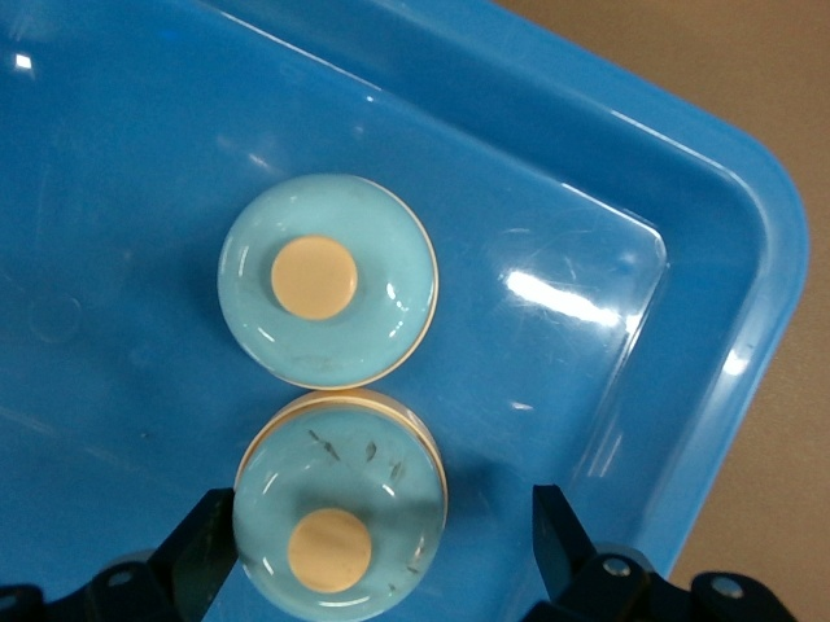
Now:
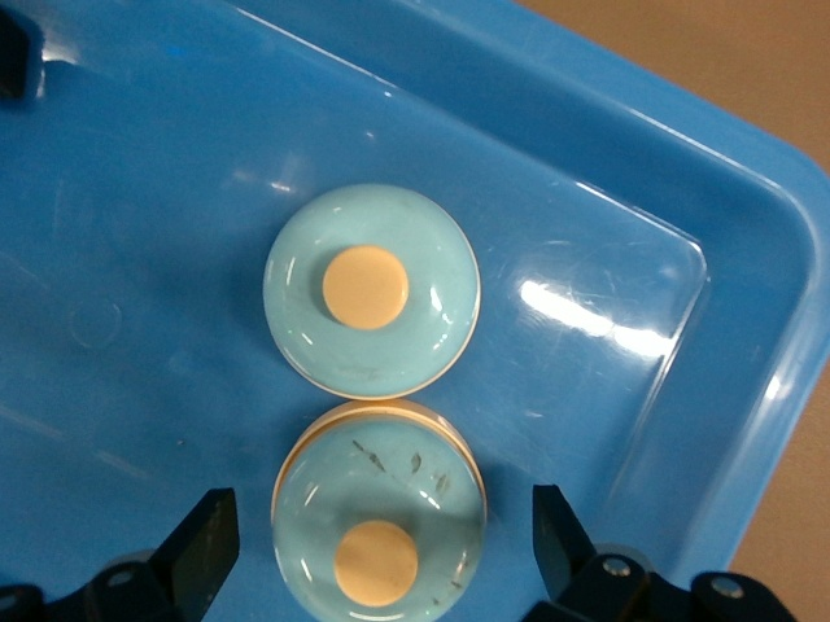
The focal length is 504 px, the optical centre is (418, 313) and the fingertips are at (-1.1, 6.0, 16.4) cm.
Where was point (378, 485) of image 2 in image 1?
[333, 474]
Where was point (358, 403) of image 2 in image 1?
[319, 393]
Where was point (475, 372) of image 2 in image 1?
[436, 360]
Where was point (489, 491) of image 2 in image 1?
[451, 479]
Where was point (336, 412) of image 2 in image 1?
[298, 402]
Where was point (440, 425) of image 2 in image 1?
[400, 414]
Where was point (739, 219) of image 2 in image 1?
[697, 208]
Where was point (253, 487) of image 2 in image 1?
[218, 478]
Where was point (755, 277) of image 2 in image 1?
[711, 264]
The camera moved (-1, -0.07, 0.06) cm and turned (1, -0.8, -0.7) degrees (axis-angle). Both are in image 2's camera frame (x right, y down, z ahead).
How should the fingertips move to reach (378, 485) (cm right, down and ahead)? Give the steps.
Same point in image 1: (333, 474)
Lens distortion: small
With the camera's turn undone = (333, 474) rotated by (-1, 0.8, 0.7) degrees = (338, 482)
Parallax in x = 338 − 378 = -40 px
Pixels from centre = 338 − 418 = -80 px
Depth = (focal length × move right − pixels from centre × move ahead) ÷ parallax = (504 × (-1) − (-80) × 0.06) ÷ (-40) = (-504 − (-4.8)) ÷ (-40) = -499.2 ÷ (-40) = 12.5 cm
Right of the camera = (x − centre x) × depth ÷ focal length = (378 − 418) × 12.5 ÷ 504 = -1.0 cm
Down from the camera = (y − centre y) × depth ÷ focal length = (485 − 313) × 12.5 ÷ 504 = 4.3 cm
From the fingertips = (right, down, depth) − fingertips = (-1.0, 4.3, 12.5) − (-1.1, 6.0, 16.4) = (0.1, -1.7, -3.9) cm
If I closed now, would that point be between the fingertips? no
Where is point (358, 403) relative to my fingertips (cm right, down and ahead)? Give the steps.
Same point in image 1: (319, 393)
Lens distortion: small
With the camera's turn undone = (319, 393) rotated by (-1, 0.8, 0.7) degrees = (325, 401)
Parallax in x = 325 − 358 = -33 px
Pixels from centre = 325 − 418 = -93 px
Depth = (focal length × move right − pixels from centre × move ahead) ÷ parallax = (504 × (-1) − (-93) × 0.06) ÷ (-33) = (-504 − (-5.58)) ÷ (-33) = -498.42 ÷ (-33) = 15.1 cm
Right of the camera = (x − centre x) × depth ÷ focal length = (358 − 418) × 15.1 ÷ 504 = -1.8 cm
Down from the camera = (y − centre y) × depth ÷ focal length = (403 − 313) × 15.1 ÷ 504 = 2.7 cm
From the fingertips = (right, down, depth) − fingertips = (-1.8, 2.7, 15.1) − (-1.1, 6.0, 16.4) = (-0.7, -3.3, -1.3) cm
If I closed now, would that point be between the fingertips? no
